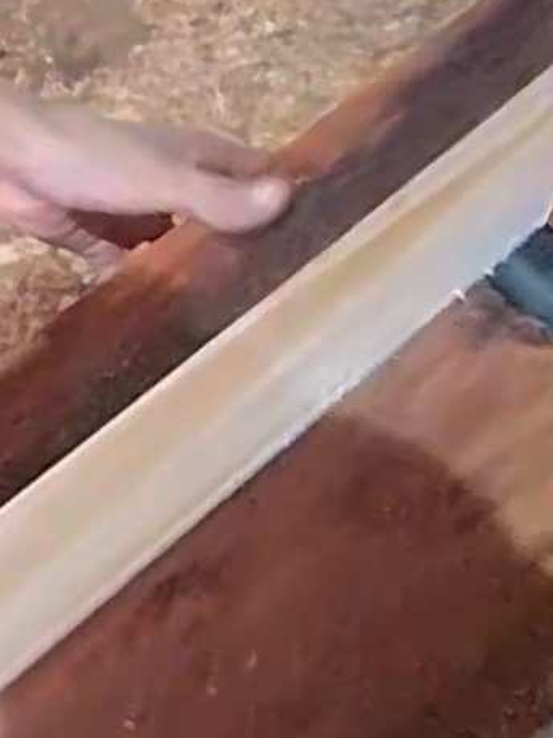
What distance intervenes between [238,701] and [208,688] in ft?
0.056

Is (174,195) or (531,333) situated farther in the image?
(531,333)

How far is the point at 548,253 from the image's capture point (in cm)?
67.4

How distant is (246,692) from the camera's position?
55.0 cm

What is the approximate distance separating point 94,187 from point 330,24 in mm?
1327

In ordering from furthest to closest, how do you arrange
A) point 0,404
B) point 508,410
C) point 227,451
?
point 508,410 > point 227,451 > point 0,404

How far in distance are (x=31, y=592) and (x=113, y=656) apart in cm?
9.9

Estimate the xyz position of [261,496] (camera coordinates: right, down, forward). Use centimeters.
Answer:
(-1.0, 7.1, 59.4)

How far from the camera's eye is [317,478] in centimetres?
60.0

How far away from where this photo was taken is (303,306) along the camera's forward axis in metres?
0.464

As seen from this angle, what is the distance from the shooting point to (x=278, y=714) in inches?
21.53

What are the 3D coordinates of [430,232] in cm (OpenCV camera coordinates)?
(7.6, -7.0, 52.1)

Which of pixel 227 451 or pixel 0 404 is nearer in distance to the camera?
pixel 0 404

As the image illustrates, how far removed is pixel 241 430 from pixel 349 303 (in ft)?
0.273

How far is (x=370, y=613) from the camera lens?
573mm

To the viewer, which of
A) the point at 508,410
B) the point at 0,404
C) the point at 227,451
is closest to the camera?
the point at 0,404

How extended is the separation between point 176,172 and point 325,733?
300 mm

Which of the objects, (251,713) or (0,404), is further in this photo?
(251,713)

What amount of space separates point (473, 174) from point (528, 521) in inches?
8.07

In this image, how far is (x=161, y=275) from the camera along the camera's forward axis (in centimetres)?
42.8

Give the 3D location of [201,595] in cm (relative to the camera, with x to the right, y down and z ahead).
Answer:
(-4.2, 12.1, 56.6)

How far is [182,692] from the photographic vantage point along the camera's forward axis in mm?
550

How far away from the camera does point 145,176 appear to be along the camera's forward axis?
1.393ft
